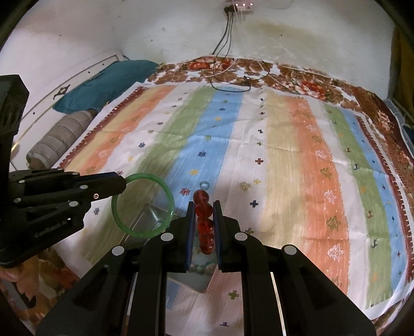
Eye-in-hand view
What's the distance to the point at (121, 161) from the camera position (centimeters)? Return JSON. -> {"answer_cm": 41}
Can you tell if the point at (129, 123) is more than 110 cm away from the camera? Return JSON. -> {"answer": false}
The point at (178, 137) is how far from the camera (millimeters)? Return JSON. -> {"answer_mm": 457}
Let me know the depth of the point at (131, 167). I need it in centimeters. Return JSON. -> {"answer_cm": 39}
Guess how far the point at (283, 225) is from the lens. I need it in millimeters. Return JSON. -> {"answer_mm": 260}
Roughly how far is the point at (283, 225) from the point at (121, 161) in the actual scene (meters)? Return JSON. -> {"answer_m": 0.43}
